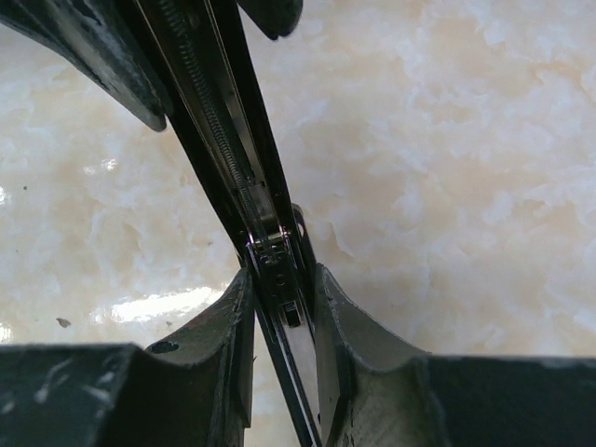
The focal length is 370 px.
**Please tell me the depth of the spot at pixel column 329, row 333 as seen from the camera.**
92 mm

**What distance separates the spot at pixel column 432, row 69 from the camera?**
252 mm

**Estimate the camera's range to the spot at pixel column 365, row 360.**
61 mm

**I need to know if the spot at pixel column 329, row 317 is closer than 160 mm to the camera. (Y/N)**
Y

